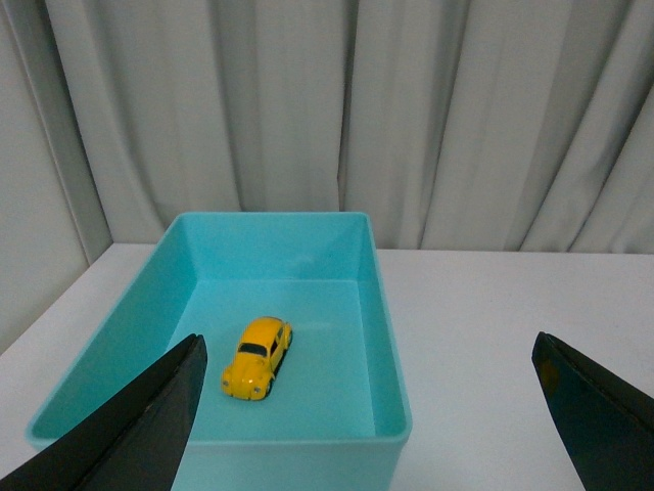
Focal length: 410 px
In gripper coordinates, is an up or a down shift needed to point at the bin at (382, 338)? In gripper coordinates, the vertical direction toward the bin at (382, 338) is down.
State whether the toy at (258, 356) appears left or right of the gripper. Pretty sure it's left.
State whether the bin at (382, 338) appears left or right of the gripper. Pretty sure it's right.
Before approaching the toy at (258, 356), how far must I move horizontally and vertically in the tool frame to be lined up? The gripper should go 7.2 centimeters left and 20.2 centimeters down.
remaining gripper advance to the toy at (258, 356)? Still 20.0 centimeters.
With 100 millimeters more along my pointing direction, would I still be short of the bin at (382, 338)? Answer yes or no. Yes
